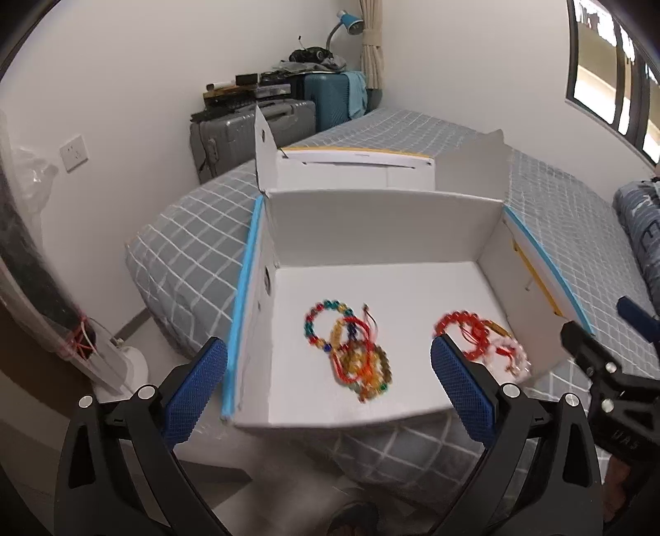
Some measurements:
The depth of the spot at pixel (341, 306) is 300mm.
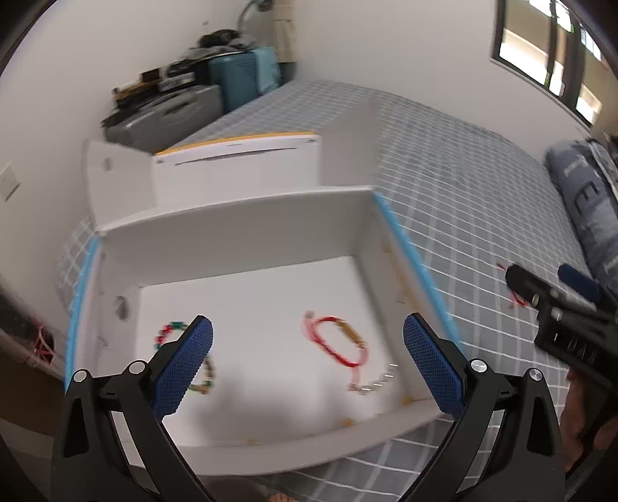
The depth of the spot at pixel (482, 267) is 350mm.
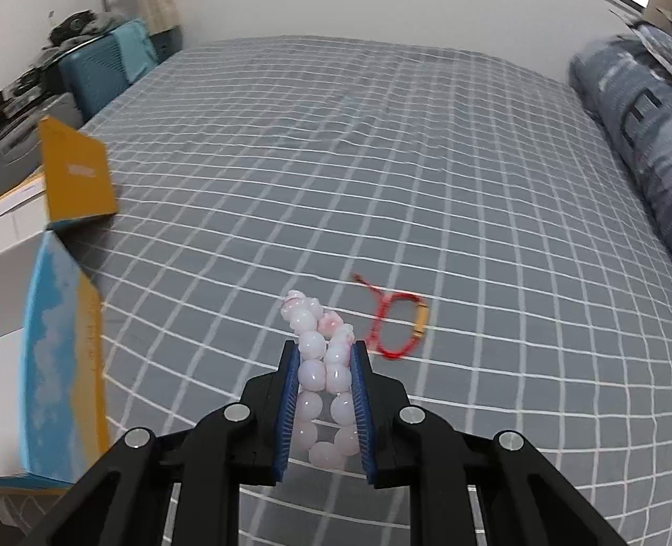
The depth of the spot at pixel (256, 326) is 302mm.
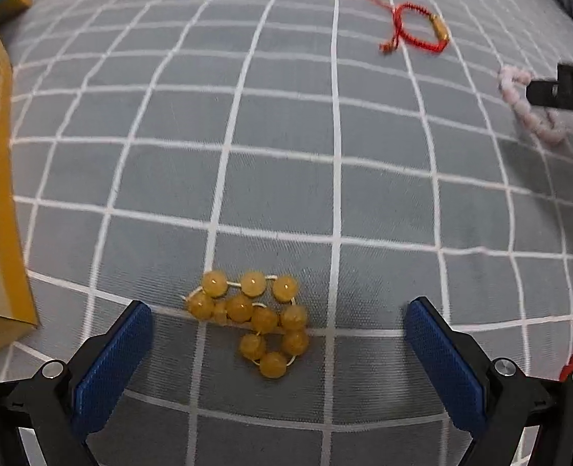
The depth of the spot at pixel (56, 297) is 111mm.
